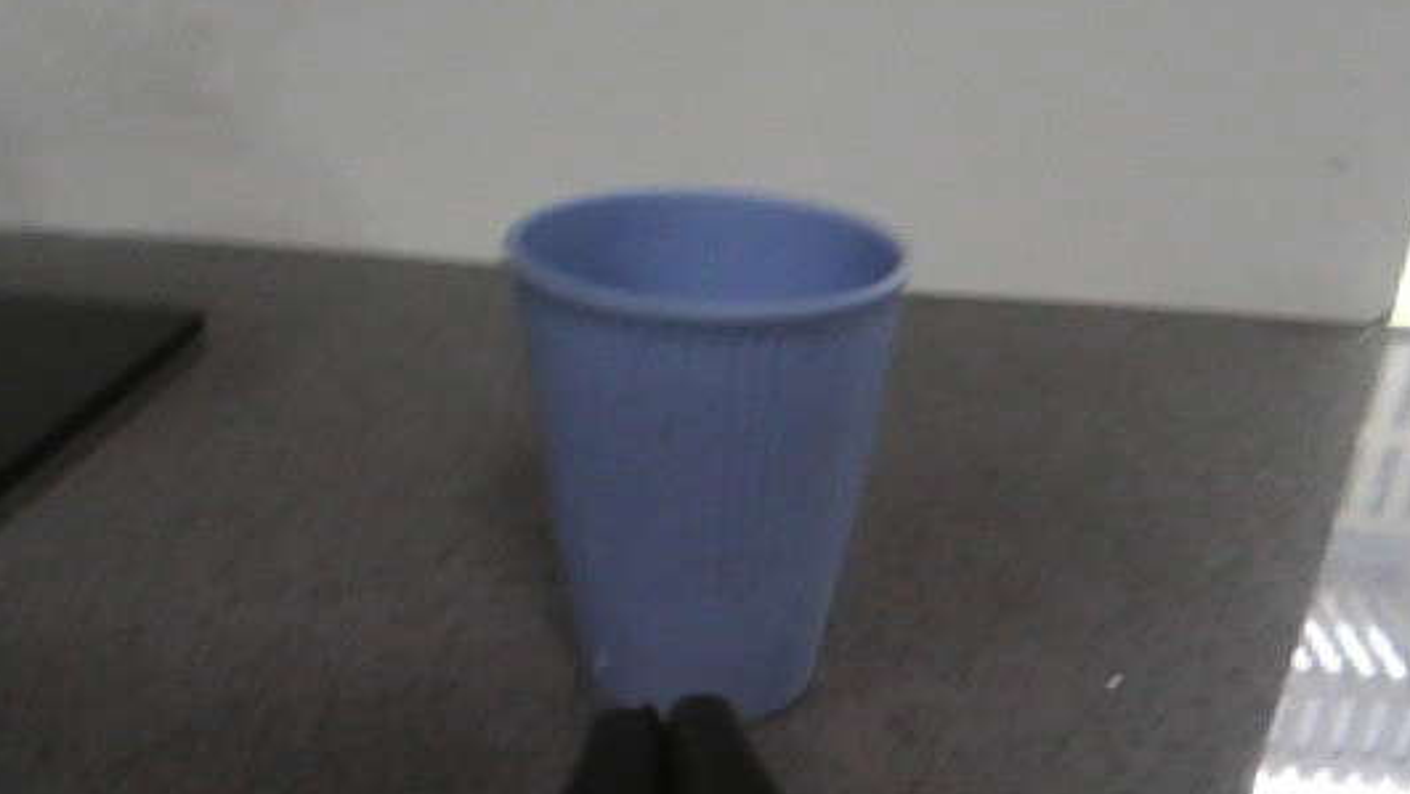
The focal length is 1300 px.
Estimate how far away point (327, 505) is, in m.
0.37
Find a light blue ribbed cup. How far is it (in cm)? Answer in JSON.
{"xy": [707, 327], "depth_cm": 22.1}
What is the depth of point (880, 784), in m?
0.27
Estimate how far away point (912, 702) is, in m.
0.30
